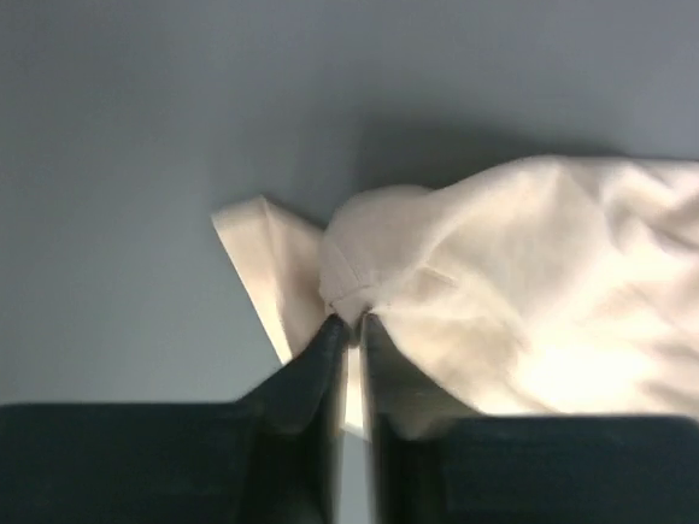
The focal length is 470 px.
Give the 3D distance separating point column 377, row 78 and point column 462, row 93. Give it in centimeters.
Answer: Estimated: 4.0 cm.
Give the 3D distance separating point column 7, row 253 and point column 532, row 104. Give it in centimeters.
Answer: Estimated: 23.4 cm.
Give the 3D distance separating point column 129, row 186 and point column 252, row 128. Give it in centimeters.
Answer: Estimated: 5.4 cm.
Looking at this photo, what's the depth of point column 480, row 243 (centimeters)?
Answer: 22.7 cm or so.
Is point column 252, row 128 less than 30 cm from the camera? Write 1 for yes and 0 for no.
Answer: 1
